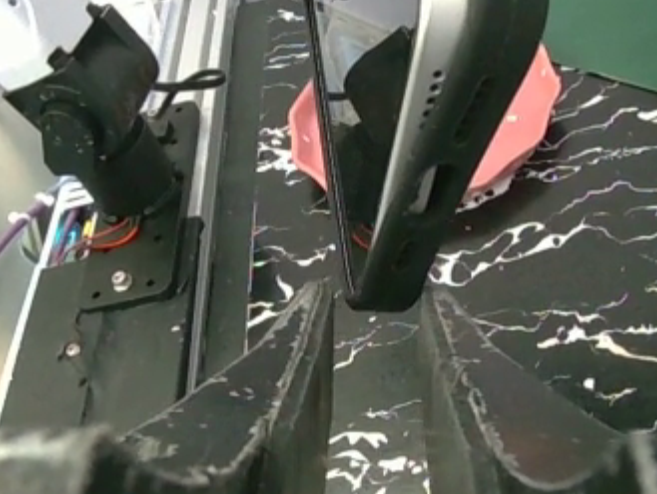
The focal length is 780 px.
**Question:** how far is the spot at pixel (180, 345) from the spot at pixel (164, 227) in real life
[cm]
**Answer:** 9.7 cm

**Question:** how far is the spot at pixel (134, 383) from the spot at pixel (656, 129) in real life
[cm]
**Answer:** 37.3 cm

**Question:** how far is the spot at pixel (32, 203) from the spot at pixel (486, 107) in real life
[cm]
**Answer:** 59.5 cm

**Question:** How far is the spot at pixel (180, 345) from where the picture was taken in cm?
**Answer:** 50.6 cm

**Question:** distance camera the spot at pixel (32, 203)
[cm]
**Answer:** 64.4 cm

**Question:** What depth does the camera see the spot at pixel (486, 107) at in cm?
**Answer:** 10.9 cm

